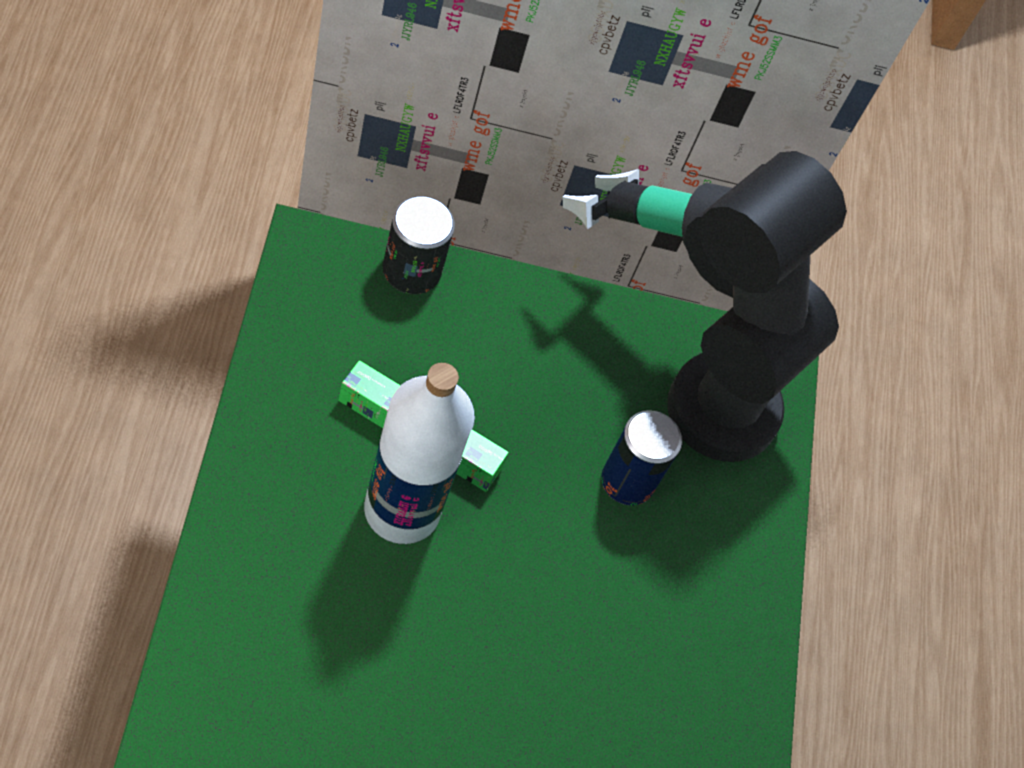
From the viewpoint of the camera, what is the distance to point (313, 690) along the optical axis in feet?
5.65

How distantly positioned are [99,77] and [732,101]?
1.22 m

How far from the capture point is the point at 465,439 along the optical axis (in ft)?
5.38

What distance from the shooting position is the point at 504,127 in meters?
2.30

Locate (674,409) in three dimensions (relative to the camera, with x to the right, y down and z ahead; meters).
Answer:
(0.196, 0.031, 1.946)

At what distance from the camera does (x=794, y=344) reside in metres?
1.78

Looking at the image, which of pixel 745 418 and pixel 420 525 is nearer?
pixel 420 525

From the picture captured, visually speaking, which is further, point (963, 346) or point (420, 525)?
point (963, 346)

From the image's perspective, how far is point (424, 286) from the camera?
1.97 meters

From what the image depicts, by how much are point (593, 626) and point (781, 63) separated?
0.79 m

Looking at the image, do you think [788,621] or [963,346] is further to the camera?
[963,346]

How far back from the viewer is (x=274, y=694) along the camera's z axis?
5.619 ft

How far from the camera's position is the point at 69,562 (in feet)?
7.84

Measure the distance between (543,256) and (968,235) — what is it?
3.058 feet

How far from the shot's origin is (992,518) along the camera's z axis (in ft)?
8.94

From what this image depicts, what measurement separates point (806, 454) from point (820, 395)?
82.2 cm

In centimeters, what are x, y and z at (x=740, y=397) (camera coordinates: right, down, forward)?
(26.0, 1.5, 183.7)
